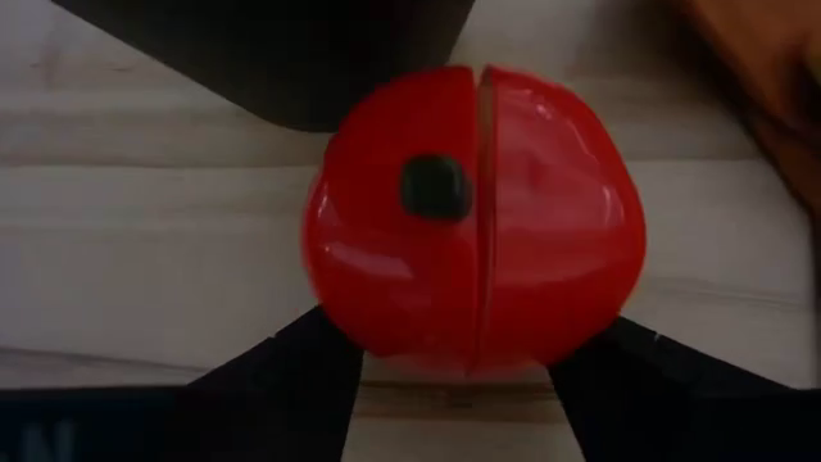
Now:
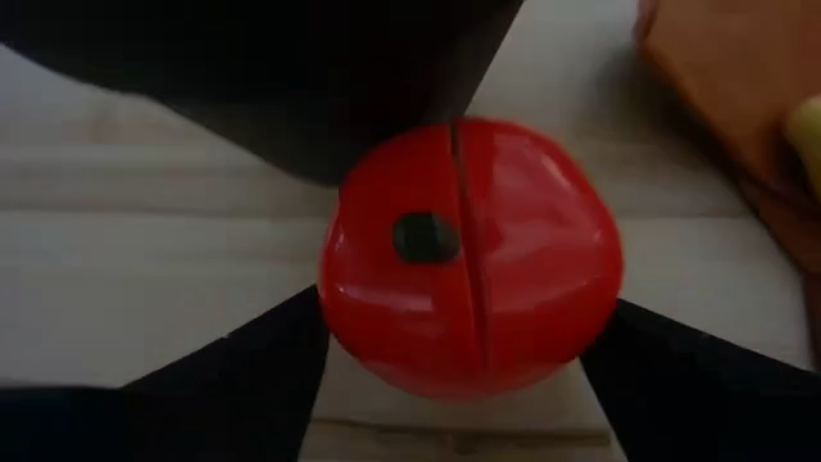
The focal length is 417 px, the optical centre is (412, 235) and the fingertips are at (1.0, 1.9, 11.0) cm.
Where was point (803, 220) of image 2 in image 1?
[818, 159]
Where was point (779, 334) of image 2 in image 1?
[785, 282]
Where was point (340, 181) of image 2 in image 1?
[330, 126]
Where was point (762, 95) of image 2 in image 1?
[785, 18]
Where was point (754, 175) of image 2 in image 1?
[771, 112]
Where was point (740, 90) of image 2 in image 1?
[761, 13]
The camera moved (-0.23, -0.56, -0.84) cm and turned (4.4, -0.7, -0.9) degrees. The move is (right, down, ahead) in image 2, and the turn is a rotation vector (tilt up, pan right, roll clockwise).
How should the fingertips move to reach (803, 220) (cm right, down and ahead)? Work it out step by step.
In image 1: (818, 159)
Lens distortion: small
Corrected for the turn = (818, 159) rotated by (-4.4, 0.7, 0.9) degrees = (825, 197)
Shift in y = 197 - 220 = -23 px
Pixels from centre = 197 - 235 = -38 px
Depth = (focal length * move down - pixels from centre * move ahead) / shift = (417 * (-0.56) - (-38) * (-0.84)) / (-23) = (-233.52 - 31.92) / (-23) = -265.44 / (-23) = 11.5 cm
Right of the camera = (x - centre x) * depth / focal length = (803 - 412) * 11.5 / 417 = 10.8 cm
Down from the camera = (y - centre y) * depth / focal length = (220 - 235) * 11.5 / 417 = -0.4 cm
From the fingertips = (right, down, depth) - fingertips = (10.8, -0.4, 11.5) - (1.0, 1.9, 11.0) = (9.8, -2.3, 0.5) cm
Would the fingertips close on that exact spot? no
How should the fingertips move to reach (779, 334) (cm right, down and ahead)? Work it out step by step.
In image 1: (785, 282)
Lens distortion: small
Corrected for the turn = (785, 282) rotated by (-4.4, 0.7, 0.9) degrees = (798, 322)
Shift in x = 798 - 779 = 19 px
Pixels from centre = 798 - 412 = 386 px
Depth = (focal length * move right - pixels from centre * move ahead) / shift = (417 * (-0.23) - 386 * (-0.84)) / 19 = (-95.91 - (-324.24)) / 19 = 228.33 / 19 = 12.0 cm
Right of the camera = (x - centre x) * depth / focal length = (779 - 412) * 12.0 / 417 = 10.6 cm
Down from the camera = (y - centre y) * depth / focal length = (334 - 235) * 12.0 / 417 = 2.8 cm
From the fingertips = (right, down, depth) - fingertips = (10.6, 2.8, 12.0) - (1.0, 1.9, 11.0) = (9.6, 0.9, 1.0) cm
Would the fingertips close on that exact spot? no
